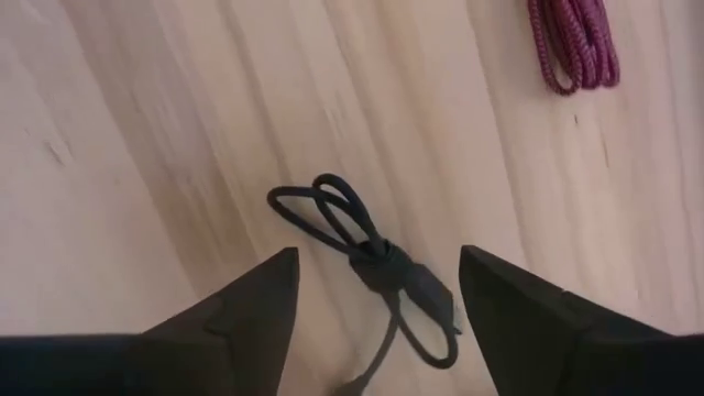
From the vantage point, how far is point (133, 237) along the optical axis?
137 millimetres

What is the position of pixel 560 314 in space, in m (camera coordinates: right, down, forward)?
(0.039, 0.021, 0.065)

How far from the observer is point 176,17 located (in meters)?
0.128

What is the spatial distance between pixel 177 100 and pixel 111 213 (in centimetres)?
4.9

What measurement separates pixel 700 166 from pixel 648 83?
0.194 feet

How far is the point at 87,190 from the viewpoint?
0.131 m

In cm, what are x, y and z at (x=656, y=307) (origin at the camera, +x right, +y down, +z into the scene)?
(17.5, 6.1, 20.1)

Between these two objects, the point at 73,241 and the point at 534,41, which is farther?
the point at 534,41

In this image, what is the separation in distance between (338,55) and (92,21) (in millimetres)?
87

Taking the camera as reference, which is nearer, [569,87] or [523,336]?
[523,336]

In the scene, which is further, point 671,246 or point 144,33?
point 671,246

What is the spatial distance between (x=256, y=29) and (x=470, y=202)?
0.382ft

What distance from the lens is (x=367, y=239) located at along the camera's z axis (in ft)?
0.499

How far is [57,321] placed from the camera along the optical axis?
0.136m

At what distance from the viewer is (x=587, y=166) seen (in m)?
0.176

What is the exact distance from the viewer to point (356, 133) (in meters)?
0.149

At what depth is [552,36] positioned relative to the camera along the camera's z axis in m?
0.151
